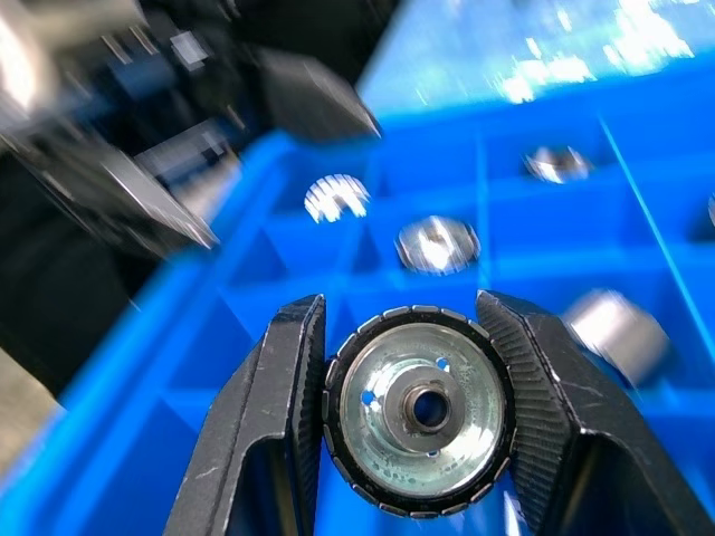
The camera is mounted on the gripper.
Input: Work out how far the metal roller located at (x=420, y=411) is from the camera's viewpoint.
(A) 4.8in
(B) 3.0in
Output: B
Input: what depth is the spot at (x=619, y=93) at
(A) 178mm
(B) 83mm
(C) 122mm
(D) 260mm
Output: A
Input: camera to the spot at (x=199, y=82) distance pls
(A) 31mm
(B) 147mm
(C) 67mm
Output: B
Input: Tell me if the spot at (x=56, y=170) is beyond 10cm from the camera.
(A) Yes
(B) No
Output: A
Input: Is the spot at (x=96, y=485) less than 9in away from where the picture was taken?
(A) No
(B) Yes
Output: B
